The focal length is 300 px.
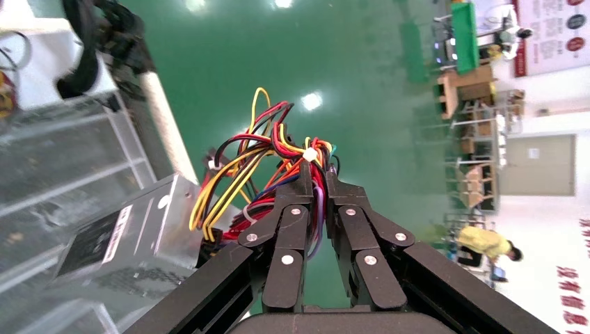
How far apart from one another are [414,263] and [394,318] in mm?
31

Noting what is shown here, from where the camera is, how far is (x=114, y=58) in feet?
1.238

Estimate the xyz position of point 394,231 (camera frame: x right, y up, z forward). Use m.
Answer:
(0.033, -0.021, 0.104)

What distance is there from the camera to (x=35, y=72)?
269mm

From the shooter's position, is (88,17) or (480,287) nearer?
(480,287)

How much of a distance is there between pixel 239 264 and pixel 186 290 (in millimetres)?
16

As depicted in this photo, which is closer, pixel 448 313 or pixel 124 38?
pixel 448 313

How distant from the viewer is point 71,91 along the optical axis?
0.946 feet

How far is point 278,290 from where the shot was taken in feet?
0.259

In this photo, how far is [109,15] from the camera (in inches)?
14.44

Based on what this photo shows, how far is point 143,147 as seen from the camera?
0.463 meters

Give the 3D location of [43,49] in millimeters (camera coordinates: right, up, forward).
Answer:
(-231, 110, 274)

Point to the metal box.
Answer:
(125,237)

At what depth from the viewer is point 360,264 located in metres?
0.087

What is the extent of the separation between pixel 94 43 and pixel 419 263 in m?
0.341

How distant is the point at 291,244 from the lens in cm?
9.7

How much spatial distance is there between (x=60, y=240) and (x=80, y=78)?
21.8 cm
